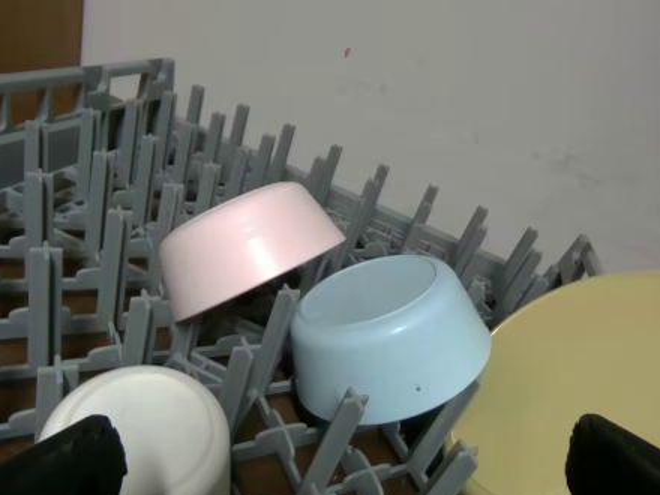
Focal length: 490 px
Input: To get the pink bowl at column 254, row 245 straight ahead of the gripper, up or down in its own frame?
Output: down
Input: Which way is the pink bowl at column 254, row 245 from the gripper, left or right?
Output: left
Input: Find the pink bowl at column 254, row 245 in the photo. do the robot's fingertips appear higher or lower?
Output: lower
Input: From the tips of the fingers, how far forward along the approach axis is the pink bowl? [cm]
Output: 16.6 centimetres
